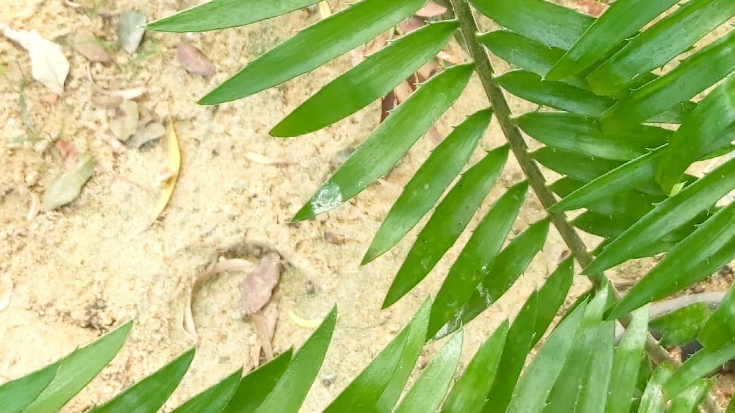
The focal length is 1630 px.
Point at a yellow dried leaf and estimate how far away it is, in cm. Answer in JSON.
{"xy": [168, 173], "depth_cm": 128.7}
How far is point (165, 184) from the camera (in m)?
1.281
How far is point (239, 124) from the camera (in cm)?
131.8
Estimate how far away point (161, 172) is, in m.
1.286
